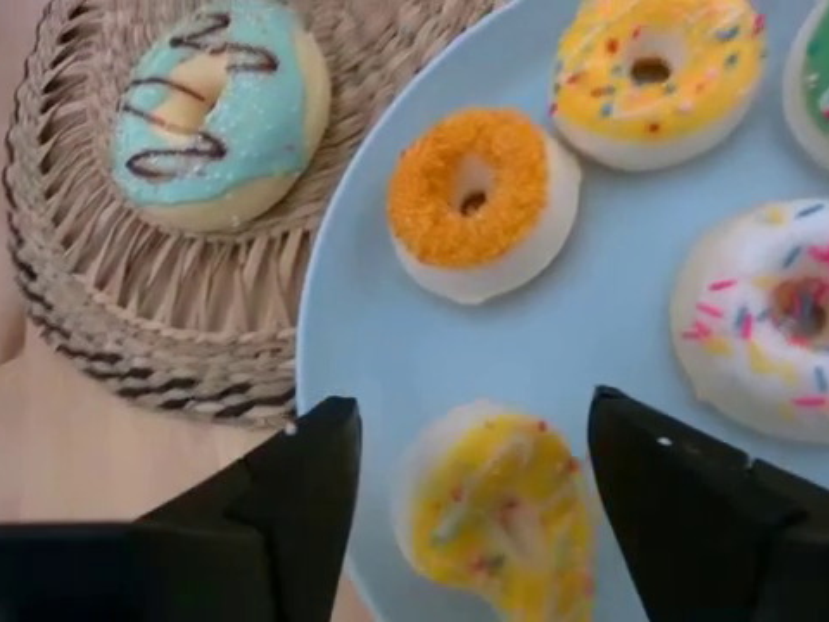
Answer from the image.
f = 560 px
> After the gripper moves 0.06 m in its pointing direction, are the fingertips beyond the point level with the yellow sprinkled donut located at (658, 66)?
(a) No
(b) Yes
b
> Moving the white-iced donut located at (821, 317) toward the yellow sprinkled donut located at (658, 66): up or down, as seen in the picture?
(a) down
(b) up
b
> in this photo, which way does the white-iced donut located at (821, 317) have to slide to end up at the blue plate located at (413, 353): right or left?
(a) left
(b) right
a
